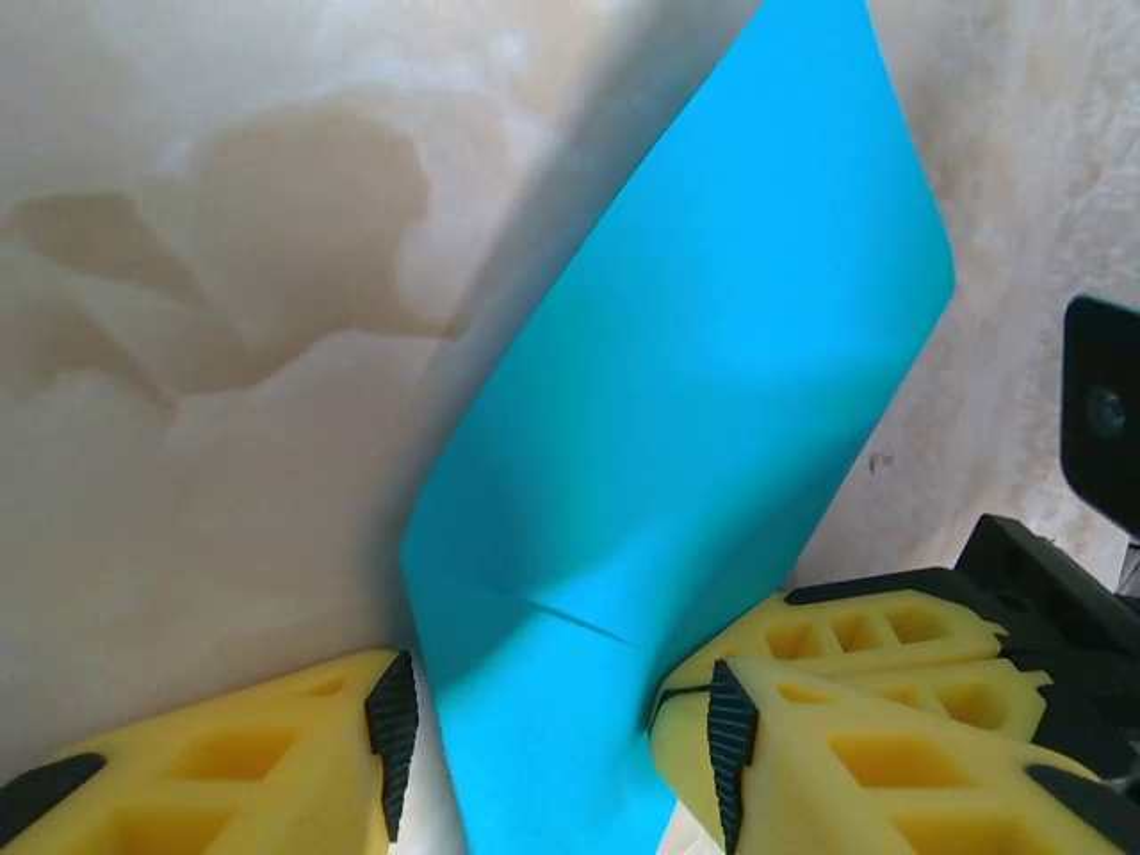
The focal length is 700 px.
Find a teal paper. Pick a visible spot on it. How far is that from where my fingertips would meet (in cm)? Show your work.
Where the fingertips would meet: at (564, 689), depth ≈ 9.4 cm
Teal paper: at (643, 471), depth ≈ 11.5 cm
Ahead = object depth − fingertip depth = 11.5 − 9.4 = 2.1 cm
Right of the fingertips ≈ 1.3 cm
Down from the fingertips ≈ -2.8 cm
Straight-line distance = √(ahead² + right² + down²) = √(2.1² + 1.3² + (-2.8)²) = 3.7 cm
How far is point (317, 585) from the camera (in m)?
0.085
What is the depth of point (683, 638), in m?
0.134
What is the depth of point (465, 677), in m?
0.099
